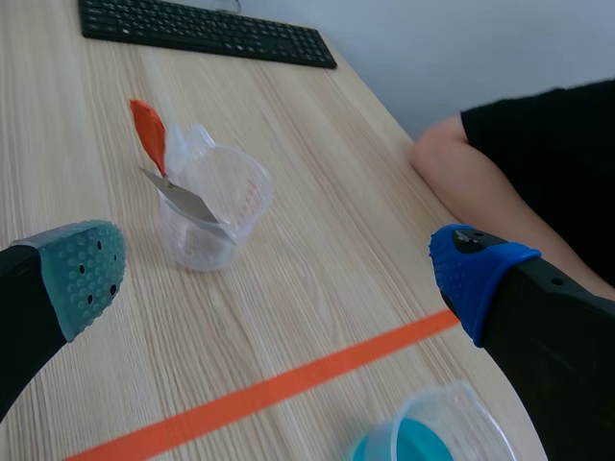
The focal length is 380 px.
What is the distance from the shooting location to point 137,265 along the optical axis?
328 millimetres

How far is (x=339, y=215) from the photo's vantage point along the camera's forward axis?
46.0cm

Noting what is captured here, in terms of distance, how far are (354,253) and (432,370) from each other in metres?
0.146

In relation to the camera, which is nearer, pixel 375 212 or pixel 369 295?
pixel 369 295

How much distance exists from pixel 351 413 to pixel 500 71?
29.15 inches

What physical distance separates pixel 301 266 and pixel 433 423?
0.185 meters

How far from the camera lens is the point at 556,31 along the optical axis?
68.7 cm

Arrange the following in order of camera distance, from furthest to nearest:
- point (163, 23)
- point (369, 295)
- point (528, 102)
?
point (163, 23), point (528, 102), point (369, 295)

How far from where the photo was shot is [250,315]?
1.102ft

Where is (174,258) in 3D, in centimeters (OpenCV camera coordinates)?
(-12.4, 2.7, 33.3)

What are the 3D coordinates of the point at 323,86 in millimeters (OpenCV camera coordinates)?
(17, -246, 651)

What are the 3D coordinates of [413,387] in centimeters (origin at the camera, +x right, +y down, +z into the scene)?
(9.3, 14.8, 34.7)

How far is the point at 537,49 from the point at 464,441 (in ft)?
2.439

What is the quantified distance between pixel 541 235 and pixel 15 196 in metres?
0.557

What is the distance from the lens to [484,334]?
9.5cm

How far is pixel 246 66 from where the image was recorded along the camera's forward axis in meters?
0.603

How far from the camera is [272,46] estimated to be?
65.1 cm

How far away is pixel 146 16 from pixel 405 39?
1.619 ft

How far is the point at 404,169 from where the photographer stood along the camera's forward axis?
57.5 cm

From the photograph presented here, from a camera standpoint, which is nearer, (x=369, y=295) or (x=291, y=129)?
(x=369, y=295)

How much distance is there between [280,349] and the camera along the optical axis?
12.82 inches

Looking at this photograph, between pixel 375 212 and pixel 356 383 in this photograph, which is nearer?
pixel 356 383

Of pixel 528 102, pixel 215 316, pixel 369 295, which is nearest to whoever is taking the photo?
pixel 215 316
